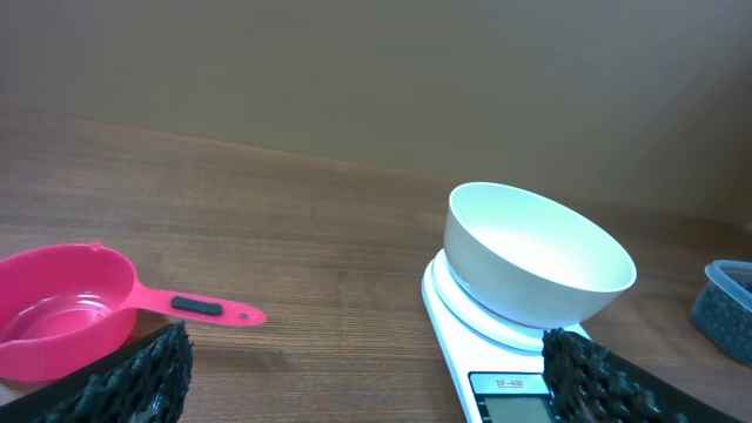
If the image gets a direction arrow showing which way the pink scoop cup at (74,294) must move to reach the gripper, does it point left or right?
right

If the pink scoop cup at (74,294) switched sides relative to the gripper, would it end up on the camera's left?
no

Mirror this picture across its horizontal midline: is the white scale at (491,347) now right or left of centre?
right

